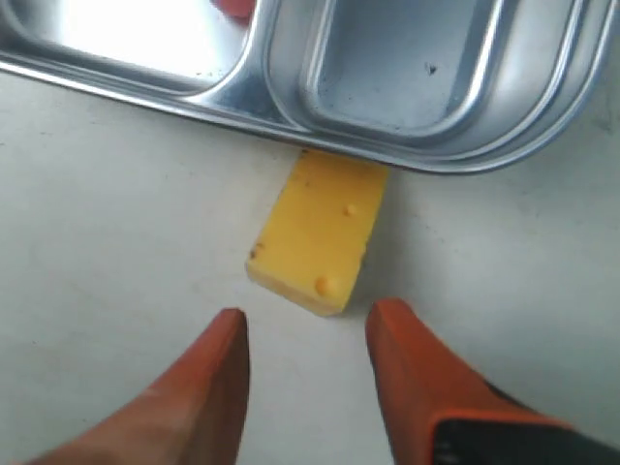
Pixel column 403, row 195 appears at a camera distance of 19 centimeters.
The estimated depth of pixel column 527, row 172 from the camera is 18 centimeters.
Of pixel column 411, row 406 and pixel column 511, row 70, the camera is farther from pixel column 511, row 70.
The z-distance from the camera to pixel column 201, row 400 is 8 centimeters.
